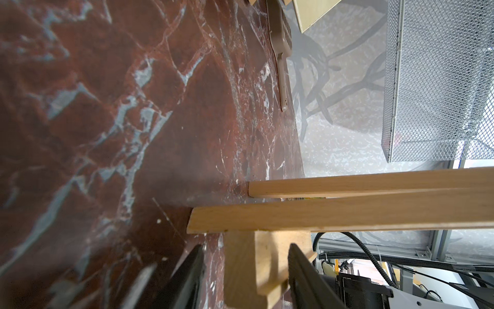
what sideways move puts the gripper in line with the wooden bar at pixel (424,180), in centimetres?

Right: 12.1 cm.

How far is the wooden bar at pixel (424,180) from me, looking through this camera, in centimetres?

11.7 cm.

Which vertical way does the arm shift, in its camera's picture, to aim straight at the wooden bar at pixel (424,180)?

Up.

